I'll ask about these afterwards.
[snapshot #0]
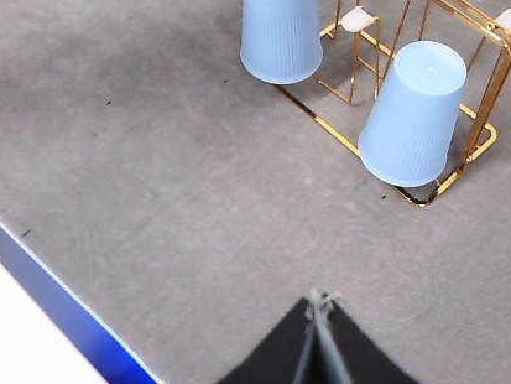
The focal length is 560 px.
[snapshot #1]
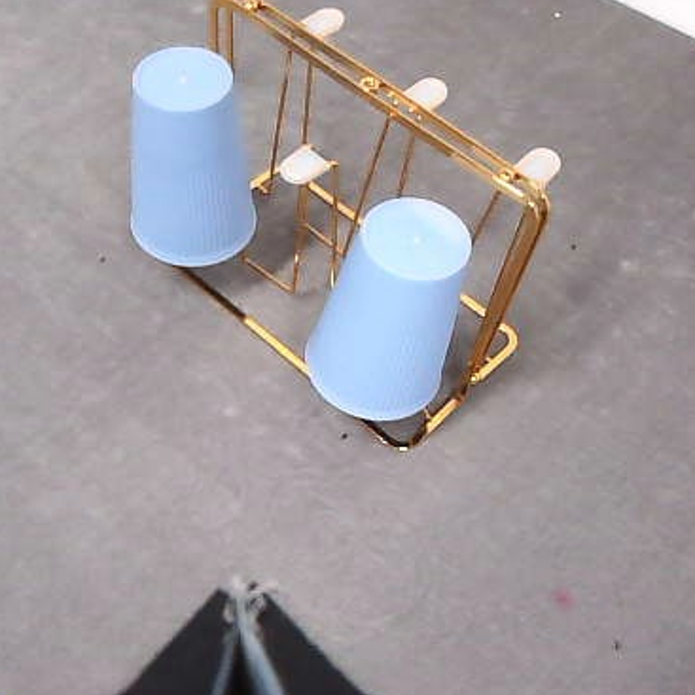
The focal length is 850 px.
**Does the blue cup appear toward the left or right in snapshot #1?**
left

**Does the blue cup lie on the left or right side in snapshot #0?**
right

